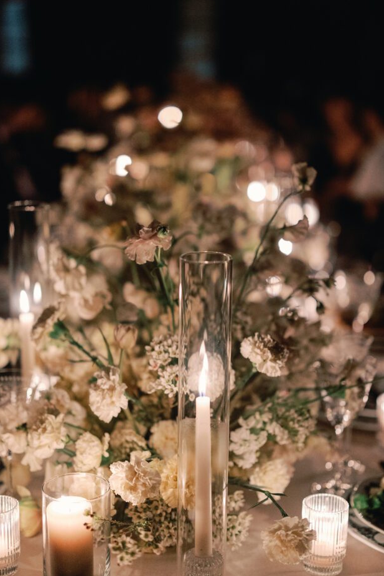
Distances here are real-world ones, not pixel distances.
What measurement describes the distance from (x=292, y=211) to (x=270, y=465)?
1.74 meters

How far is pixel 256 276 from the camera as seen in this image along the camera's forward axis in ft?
4.44

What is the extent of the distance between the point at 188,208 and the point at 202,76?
4468 millimetres

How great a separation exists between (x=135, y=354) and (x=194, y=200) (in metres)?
0.80

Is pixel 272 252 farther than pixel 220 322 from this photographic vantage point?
Yes

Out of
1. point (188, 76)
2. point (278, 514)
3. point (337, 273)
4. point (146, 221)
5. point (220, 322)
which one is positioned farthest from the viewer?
point (188, 76)

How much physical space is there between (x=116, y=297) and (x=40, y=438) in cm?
44

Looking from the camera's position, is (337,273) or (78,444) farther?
(337,273)

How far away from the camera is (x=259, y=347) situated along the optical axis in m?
1.09

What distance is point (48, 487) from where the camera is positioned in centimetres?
108

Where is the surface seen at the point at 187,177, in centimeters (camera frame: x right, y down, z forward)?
(-2, -35, 248)

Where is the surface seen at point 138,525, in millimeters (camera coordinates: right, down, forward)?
(-75, 332, 1085)

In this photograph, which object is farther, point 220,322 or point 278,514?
point 278,514

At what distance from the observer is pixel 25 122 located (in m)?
3.75

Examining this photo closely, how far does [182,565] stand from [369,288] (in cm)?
150

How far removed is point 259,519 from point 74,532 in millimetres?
383

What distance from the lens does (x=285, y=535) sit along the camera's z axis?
1.02 m

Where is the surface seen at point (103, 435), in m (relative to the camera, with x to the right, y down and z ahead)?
(-0.15, 0.25, 1.30)

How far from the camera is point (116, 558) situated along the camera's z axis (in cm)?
116

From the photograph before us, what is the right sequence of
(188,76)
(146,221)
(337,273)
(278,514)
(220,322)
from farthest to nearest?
(188,76) > (337,273) > (146,221) > (278,514) > (220,322)

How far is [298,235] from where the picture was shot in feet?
4.06

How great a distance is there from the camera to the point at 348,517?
1.21 meters

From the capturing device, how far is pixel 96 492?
1.09m
